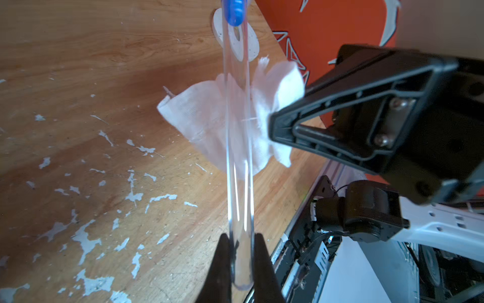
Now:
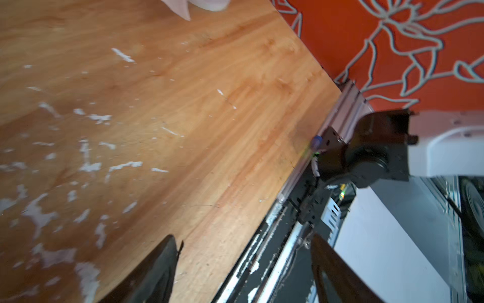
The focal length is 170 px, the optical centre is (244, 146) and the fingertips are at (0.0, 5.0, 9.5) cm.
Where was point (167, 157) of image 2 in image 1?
[198, 192]
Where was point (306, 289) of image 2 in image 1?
out of view
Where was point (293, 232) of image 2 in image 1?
[291, 272]
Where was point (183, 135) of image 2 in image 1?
[212, 172]
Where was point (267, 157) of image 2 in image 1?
[276, 199]
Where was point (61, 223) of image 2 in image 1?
[104, 250]
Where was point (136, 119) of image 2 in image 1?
[175, 153]
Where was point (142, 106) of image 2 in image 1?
[181, 143]
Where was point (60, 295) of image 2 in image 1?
out of view
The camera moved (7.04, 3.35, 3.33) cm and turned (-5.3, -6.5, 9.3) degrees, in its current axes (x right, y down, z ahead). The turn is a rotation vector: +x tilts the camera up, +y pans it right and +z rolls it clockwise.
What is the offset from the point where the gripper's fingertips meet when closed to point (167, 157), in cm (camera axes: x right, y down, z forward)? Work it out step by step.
In image 1: (198, 192)
Lens distortion: small
Without the rotation = (198, 192) rotated by (5.3, 6.5, -9.3) degrees = (225, 180)
Disparity in x = 225 - 167 = 58 px
Pixels from centre = 225 - 244 = -19 px
Depth = (focal length * move right - pixels from centre * move ahead) / disparity = (170 * 7.04 - (-19) * 3.33) / 58 = (1196.8 - (-63.27)) / 58 = 1260.07 / 58 = 21.7 cm
Right of the camera = (x - centre x) * depth / focal length = (167 - 244) * 21.7 / 170 = -9.8 cm
Down from the camera = (y - centre y) * depth / focal length = (157 - 146) * 21.7 / 170 = 1.4 cm
Offset = (right, down, depth) - fingertips = (-9.8, 1.4, 21.7) - (0.0, 5.0, 9.5) = (-9.8, -3.6, 12.2) cm
Would closing now pinch that exact spot? no
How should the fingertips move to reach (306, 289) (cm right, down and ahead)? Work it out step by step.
In image 1: out of view, so can't triangulate
Depth ≈ 25.3 cm
Right of the camera ≈ 9.1 cm
Down from the camera ≈ 19.9 cm
Offset = (right, down, depth) - fingertips = (9.1, 19.9, 25.3) - (0.0, 5.0, 9.5) = (9.1, 14.9, 15.8) cm
Would closing now pinch that exact spot? no
